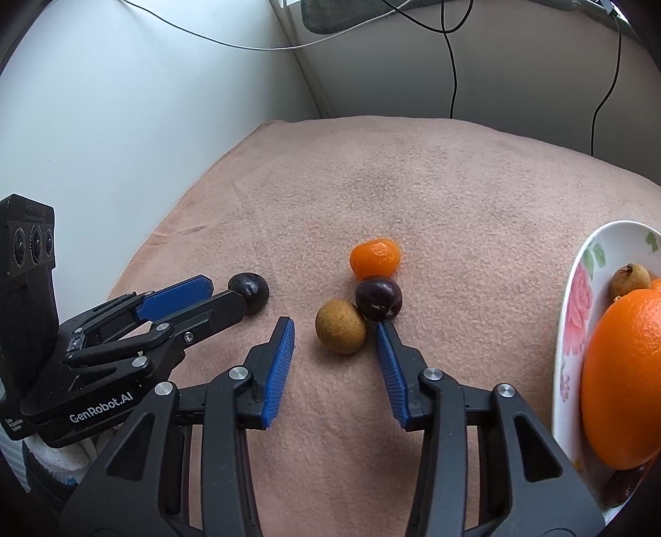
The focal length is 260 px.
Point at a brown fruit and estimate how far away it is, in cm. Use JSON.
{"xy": [341, 326], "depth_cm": 11.5}
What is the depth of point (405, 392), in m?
0.071
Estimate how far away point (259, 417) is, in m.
0.062
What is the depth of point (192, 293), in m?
0.153
